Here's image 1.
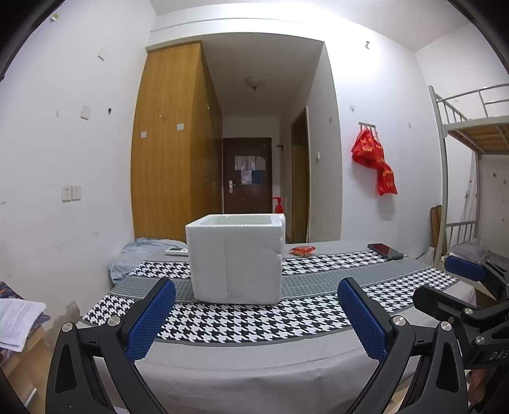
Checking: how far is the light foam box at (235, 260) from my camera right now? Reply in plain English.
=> 34.9 centimeters or so.
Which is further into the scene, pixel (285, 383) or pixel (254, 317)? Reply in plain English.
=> The more distant is pixel (254, 317).
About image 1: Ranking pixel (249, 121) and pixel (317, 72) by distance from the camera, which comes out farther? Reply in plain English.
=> Pixel (249, 121) is farther.
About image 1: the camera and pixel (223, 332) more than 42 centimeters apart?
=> nope
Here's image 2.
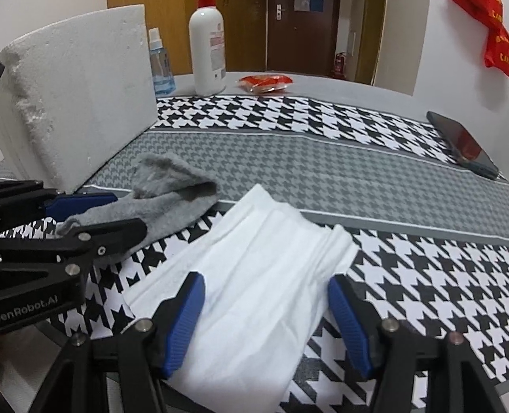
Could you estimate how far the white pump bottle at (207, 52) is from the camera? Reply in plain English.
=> Roughly 29.7 centimeters.
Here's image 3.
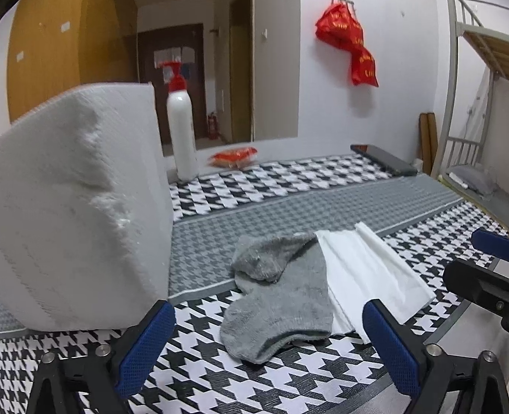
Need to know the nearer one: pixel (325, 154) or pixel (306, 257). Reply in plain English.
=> pixel (306, 257)
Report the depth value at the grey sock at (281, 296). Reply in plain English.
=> Roughly 15.8 centimeters from the viewpoint.
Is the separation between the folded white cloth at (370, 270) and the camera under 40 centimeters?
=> yep
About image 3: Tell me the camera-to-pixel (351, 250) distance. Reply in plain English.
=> Roughly 20.1 centimeters from the viewpoint.
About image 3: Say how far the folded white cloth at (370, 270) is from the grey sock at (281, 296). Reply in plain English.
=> Roughly 8.8 centimeters in a straight line.
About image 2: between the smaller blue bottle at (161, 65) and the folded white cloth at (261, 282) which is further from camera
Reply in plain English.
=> That's the smaller blue bottle.
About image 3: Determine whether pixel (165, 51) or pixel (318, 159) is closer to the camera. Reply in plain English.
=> Pixel (318, 159) is in front.
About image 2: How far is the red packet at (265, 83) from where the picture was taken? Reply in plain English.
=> Looks like 32.4 centimeters.
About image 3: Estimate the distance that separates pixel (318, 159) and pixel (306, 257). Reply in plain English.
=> 29.5 centimeters or so.
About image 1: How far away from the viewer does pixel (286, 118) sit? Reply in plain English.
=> Approximately 329.2 centimeters.
